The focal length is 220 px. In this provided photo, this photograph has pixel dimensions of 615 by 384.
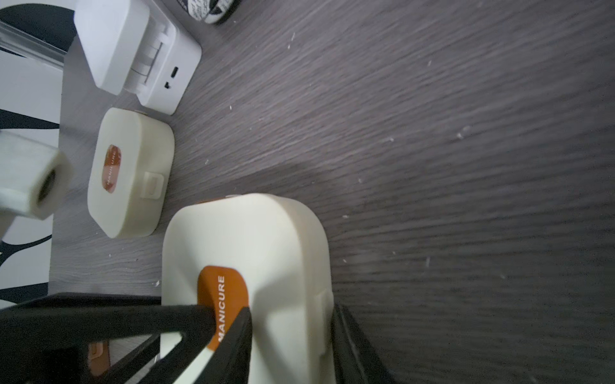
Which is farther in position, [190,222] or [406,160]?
[190,222]

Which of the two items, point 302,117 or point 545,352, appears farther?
point 302,117

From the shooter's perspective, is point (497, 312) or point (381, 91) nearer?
point (497, 312)

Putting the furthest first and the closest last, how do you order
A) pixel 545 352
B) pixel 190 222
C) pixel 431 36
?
pixel 190 222 → pixel 431 36 → pixel 545 352

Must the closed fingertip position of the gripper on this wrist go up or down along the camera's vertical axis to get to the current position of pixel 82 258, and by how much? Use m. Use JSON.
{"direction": "down", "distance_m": 0.041}

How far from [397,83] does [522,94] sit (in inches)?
1.67

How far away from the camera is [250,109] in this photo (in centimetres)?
14.6

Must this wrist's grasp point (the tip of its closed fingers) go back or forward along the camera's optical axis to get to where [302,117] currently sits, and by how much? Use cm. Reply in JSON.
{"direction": "forward", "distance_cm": 2.7}

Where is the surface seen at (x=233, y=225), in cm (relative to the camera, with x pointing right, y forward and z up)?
(-3.2, 10.3, -1.5)

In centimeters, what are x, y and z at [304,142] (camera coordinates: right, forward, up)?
(0.2, 12.0, 2.6)

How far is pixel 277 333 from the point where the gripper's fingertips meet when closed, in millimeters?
13

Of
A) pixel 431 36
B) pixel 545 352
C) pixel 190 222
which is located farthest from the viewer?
pixel 190 222

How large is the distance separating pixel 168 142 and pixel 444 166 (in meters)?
0.21

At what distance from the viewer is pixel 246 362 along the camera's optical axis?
6.5 cm

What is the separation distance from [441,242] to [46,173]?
0.17 m

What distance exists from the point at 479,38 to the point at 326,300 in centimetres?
11.2

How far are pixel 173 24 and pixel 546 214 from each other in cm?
23.0

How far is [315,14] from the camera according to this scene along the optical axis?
0.405 feet

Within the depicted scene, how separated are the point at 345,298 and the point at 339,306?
0.036ft

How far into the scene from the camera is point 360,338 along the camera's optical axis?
2.92 inches

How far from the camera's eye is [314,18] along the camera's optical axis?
4.87 inches

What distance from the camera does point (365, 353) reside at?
0.222 feet

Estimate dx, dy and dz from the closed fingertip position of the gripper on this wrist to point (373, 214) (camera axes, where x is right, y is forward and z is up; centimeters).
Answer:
(3.2, 0.2, 4.1)

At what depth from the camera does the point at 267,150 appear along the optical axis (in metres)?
0.13

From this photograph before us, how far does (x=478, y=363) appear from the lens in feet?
0.24

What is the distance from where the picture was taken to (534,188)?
0.230ft

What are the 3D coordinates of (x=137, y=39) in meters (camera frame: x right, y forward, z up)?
(-0.110, 0.145, 0.097)
